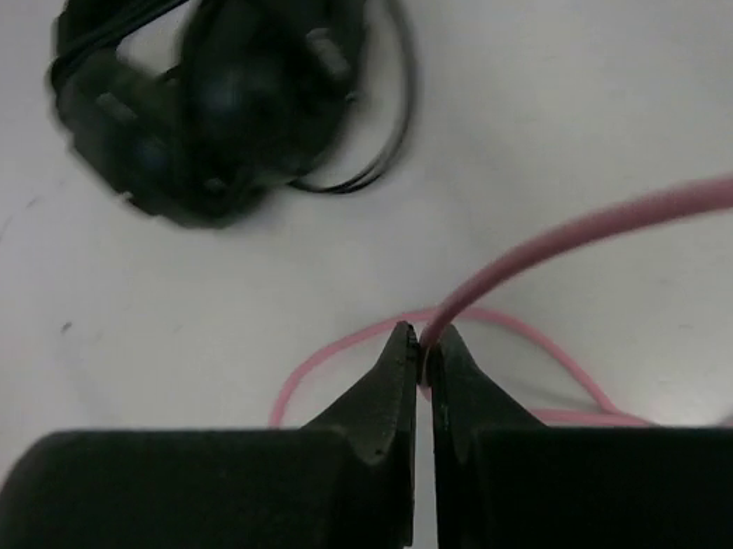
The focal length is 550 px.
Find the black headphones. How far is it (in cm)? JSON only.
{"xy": [236, 123], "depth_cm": 19.3}
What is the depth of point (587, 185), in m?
0.213
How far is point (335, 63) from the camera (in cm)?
19.9
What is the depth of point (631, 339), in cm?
19.8
